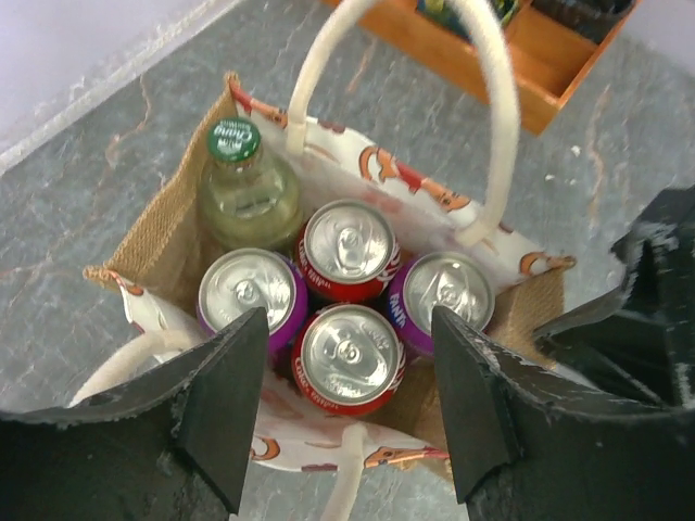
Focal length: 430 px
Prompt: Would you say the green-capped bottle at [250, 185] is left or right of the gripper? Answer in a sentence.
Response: Relative to the gripper, the green-capped bottle at [250, 185] is on the left.

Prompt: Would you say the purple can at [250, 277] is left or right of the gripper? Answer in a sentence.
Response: Relative to the gripper, the purple can at [250, 277] is on the left.

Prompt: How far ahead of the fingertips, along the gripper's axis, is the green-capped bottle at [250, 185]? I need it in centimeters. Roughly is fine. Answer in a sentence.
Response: To be level with the green-capped bottle at [250, 185], the gripper must still advance 10 cm.

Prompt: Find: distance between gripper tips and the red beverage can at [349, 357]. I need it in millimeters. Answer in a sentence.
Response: Measured at the fingertips, my distance to the red beverage can at [349, 357] is 86 mm.

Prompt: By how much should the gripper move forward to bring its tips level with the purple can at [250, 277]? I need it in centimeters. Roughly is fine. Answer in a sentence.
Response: Counting only the direction the gripper points, the purple can at [250, 277] is ahead of the jaw tips by 7 cm.

